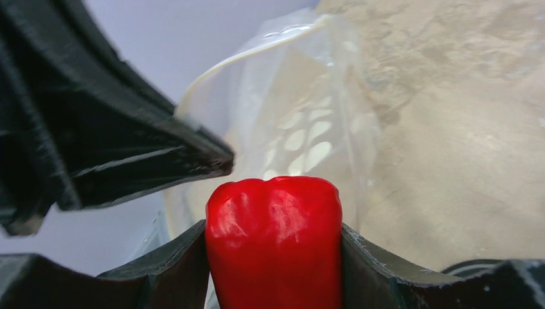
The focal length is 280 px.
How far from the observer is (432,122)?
0.958ft

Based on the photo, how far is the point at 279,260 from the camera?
0.104m

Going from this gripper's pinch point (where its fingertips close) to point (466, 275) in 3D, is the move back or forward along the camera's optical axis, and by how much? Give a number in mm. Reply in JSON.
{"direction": "forward", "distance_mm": 68}

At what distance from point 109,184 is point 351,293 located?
12.5cm

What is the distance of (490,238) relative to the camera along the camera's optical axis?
22.1 cm

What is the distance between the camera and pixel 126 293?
0.055 metres

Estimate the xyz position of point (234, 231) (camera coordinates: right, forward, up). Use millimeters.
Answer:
(-16, 106, -28)

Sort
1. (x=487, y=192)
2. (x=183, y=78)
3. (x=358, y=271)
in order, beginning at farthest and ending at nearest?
1. (x=183, y=78)
2. (x=487, y=192)
3. (x=358, y=271)

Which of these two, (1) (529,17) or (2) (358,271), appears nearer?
(2) (358,271)

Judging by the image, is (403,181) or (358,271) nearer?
(358,271)

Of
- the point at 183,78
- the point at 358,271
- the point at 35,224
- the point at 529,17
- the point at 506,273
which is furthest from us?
the point at 183,78

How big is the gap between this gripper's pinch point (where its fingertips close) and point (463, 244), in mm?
184

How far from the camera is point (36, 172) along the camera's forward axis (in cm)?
11.5

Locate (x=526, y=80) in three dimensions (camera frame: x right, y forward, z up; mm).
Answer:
(224, 248, 69)

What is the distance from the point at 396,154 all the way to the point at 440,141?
0.146ft

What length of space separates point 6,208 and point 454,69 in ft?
1.218

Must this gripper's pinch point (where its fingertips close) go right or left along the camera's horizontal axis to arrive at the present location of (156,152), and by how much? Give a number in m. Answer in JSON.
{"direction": "left", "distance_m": 0.059}

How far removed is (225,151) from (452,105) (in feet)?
0.820

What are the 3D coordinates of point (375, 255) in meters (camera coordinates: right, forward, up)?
(0.032, 0.090, -0.032)

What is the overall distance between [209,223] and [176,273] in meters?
0.031

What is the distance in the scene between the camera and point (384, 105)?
0.341 m

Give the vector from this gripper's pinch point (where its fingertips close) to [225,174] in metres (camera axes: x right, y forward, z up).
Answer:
(-0.028, 0.020, 0.026)

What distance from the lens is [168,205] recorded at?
61.1 centimetres

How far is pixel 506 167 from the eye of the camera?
23.3 centimetres

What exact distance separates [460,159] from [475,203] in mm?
43

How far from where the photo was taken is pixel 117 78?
126 millimetres

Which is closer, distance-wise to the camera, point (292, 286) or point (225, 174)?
point (292, 286)
